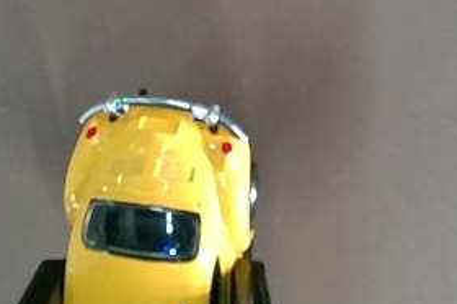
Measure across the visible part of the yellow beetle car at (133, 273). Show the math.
Actual size ≈ 3.8 cm
Edge pixels: (65, 268), (231, 281)
Apparent size = √((231 - 65)² + (281 - 268)²) = 167 px
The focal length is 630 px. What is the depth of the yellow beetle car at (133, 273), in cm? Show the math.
Depth = focal length × actual size / apparent size = 630 × 3.8 / 167 = 14.3 cm
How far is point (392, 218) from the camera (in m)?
0.17
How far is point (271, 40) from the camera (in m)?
0.16
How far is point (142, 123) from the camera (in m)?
0.15
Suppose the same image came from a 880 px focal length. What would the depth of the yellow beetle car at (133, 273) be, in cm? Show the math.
Depth = focal length × actual size / apparent size = 880 × 3.8 / 167 = 20.0 cm
